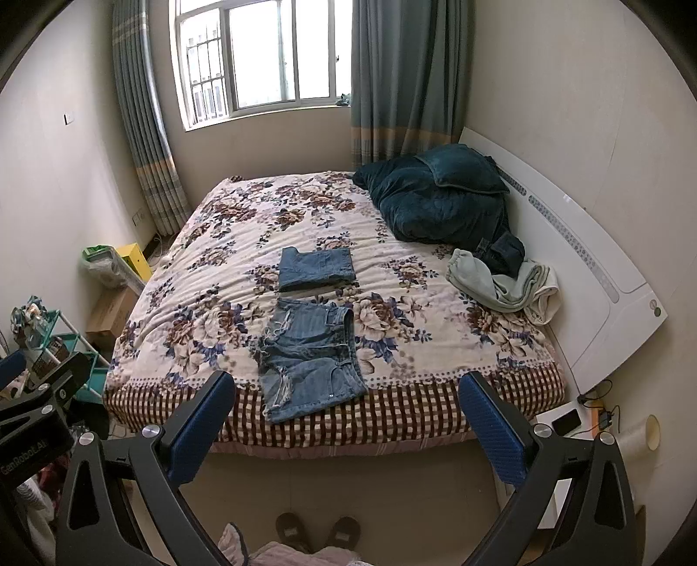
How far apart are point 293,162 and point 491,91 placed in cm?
153.2

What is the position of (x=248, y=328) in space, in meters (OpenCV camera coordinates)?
(-0.341, 0.118, 0.883)

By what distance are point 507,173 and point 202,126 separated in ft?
7.097

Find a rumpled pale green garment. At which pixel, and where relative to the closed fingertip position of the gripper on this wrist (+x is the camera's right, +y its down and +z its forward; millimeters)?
(500,283), offset (615, -80, 825)

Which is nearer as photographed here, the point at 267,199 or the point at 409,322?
the point at 409,322

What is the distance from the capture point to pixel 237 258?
3.746 ft

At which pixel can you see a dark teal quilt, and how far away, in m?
(440,200), 1.128 m

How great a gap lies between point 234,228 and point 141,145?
1349 mm

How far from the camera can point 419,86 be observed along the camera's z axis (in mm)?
1396

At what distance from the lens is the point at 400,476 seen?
910mm

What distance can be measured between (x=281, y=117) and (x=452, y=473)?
2371mm

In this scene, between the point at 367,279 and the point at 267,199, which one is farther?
the point at 267,199

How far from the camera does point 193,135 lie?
63.55 inches

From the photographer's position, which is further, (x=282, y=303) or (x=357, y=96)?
(x=357, y=96)

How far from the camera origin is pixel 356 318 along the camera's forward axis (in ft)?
3.022

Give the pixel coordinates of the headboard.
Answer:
(579,243)

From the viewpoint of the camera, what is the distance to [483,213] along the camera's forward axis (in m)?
1.097

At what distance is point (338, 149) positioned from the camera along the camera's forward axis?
5.947ft

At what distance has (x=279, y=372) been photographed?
0.758 metres

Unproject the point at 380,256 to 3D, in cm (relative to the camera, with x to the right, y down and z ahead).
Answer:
(14.6, -16.4, 115.2)
